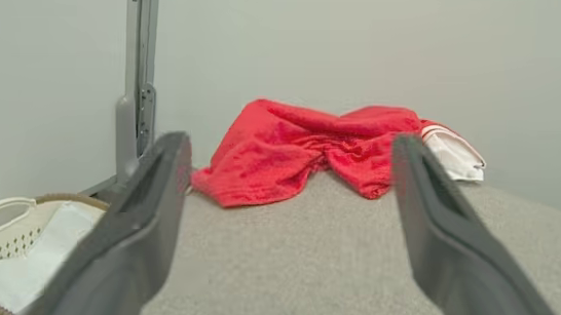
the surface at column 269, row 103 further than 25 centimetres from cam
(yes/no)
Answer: yes
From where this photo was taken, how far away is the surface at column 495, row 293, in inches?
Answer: Somewhere near 2.8 inches.
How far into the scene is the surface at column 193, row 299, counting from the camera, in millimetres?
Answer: About 347 millimetres from the camera.
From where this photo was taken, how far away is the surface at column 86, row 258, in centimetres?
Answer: Close to 7.6 centimetres.
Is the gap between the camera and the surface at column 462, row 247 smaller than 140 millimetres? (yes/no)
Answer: yes
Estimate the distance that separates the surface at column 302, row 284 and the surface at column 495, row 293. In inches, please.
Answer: About 12.0 inches apart.
